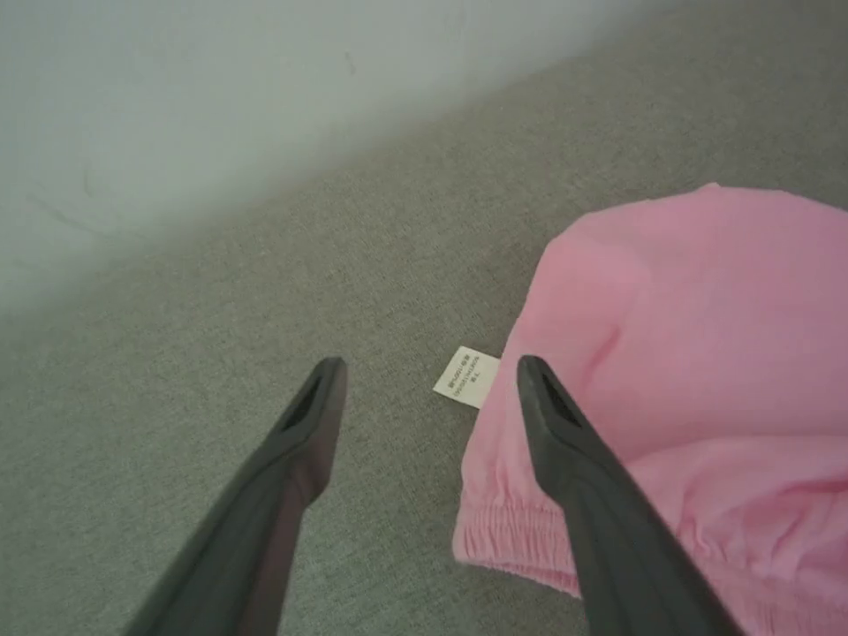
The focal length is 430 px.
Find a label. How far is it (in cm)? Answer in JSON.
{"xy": [467, 377], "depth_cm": 21.4}
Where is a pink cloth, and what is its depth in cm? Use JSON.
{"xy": [768, 353], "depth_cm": 17.8}
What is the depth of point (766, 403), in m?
0.174
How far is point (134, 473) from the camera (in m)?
0.211
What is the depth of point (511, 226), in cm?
26.1
